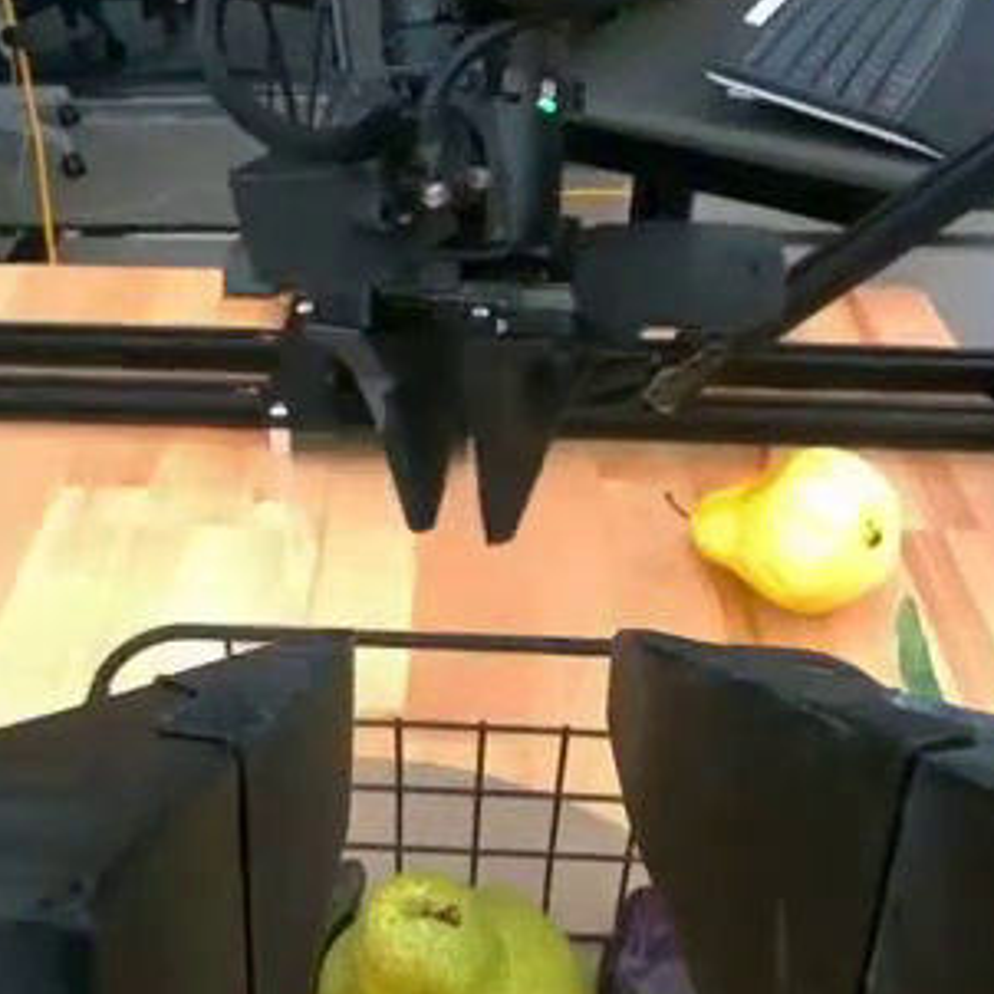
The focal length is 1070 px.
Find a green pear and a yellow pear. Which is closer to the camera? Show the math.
Green pear: pixel (455, 985), depth ~ 27.5 cm
Yellow pear: pixel (798, 528), depth ~ 46.1 cm
Compare the depths: 27.5 < 46.1
Closer to the camera: green pear
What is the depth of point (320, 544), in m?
0.521
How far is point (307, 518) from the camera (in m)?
0.536
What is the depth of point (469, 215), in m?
0.292
